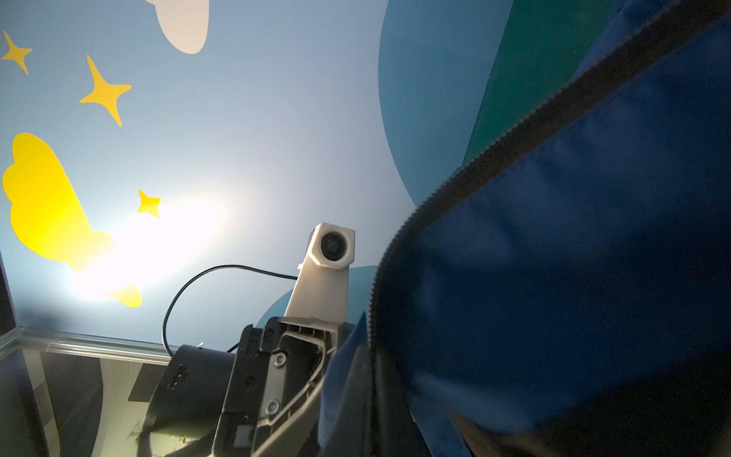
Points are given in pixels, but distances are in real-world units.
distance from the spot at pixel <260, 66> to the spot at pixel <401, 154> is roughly 0.311 m
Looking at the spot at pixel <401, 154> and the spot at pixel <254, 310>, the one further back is the spot at pixel <254, 310>.
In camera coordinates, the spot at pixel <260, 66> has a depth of 0.480 m.
